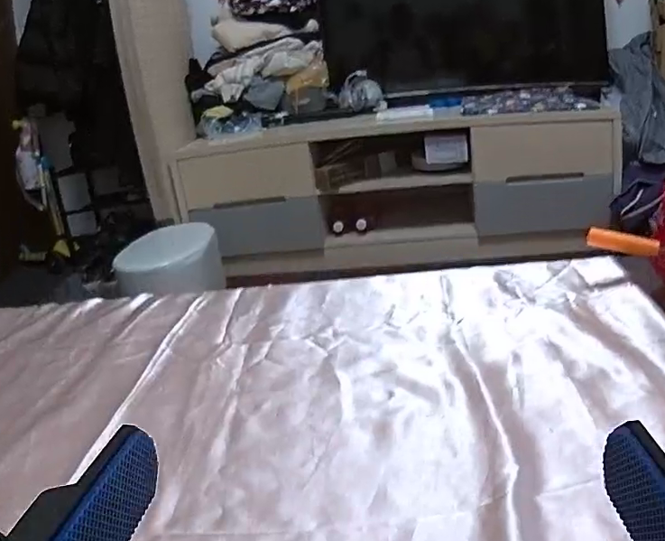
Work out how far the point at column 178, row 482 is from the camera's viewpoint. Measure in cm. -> 44.7
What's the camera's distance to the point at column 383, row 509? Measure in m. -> 0.389
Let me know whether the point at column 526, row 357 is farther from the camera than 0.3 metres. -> Yes
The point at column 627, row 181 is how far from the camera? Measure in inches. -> 63.2
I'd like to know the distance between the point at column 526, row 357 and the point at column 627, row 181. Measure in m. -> 1.358
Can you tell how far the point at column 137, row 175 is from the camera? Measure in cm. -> 209.2
